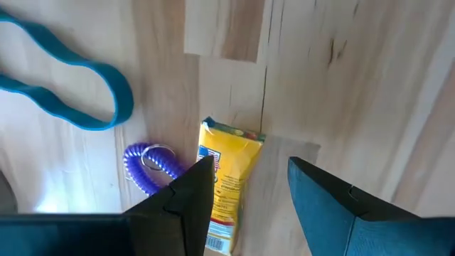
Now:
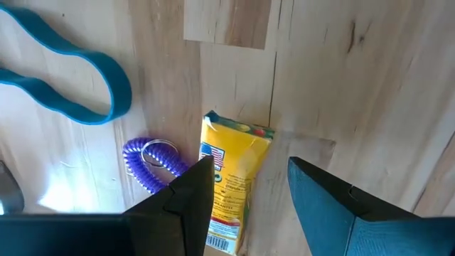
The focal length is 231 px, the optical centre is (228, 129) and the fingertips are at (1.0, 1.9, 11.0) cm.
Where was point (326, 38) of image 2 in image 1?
[309, 55]
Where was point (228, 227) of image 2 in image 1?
[223, 226]
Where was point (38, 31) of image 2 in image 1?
[48, 43]
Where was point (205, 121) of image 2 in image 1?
[203, 126]
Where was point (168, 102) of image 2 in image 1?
[168, 109]
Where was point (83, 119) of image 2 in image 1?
[86, 126]
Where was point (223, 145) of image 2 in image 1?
[219, 148]
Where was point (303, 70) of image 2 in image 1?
[290, 81]
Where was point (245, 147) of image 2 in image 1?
[239, 149]
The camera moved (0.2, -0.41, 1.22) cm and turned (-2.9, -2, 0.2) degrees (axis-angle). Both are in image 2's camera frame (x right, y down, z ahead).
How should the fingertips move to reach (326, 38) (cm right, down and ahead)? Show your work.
In image 1: (309, 55)
Lens distortion: small
Corrected for the turn = (309, 55) rotated by (2.9, 2, -0.2) degrees = (319, 41)
Parallax in x = 319 - 326 = -7 px, too small to triangulate
Depth by eye ≈ 10.1 cm
Right of the camera = (x - centre x) * depth / focal length = (326 - 228) * 10.1 / 231 = 4.3 cm
Down from the camera = (y - centre y) * depth / focal length = (38 - 129) * 10.1 / 231 = -4.0 cm
Offset = (right, down, depth) - fingertips = (4.3, -4.0, 10.1) - (1.0, 1.9, 11.0) = (3.3, -5.9, -0.9) cm
Between the fingers? no
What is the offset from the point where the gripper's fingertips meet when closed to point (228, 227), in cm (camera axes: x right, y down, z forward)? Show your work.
In image 1: (223, 226)
Lens distortion: small
Corrected for the turn = (223, 226) rotated by (2.9, 2, -0.2) degrees = (231, 213)
Parallax in y = 213 - 227 = -14 px
Pixels from centre = 213 - 129 = 84 px
Depth = (focal length * move down - pixels from centre * move ahead) / parallax = (231 * (-0.41) - 84 * 1.22) / (-14) = (-94.71 - 102.48) / (-14) = -197.19 / (-14) = 14.1 cm
Right of the camera = (x - centre x) * depth / focal length = (228 - 228) * 14.1 / 231 = 0.0 cm
Down from the camera = (y - centre y) * depth / focal length = (227 - 129) * 14.1 / 231 = 6.0 cm
Offset = (right, down, depth) - fingertips = (0.0, 6.0, 14.1) - (1.0, 1.9, 11.0) = (-1.0, 4.1, 3.1) cm
Between the fingers? no
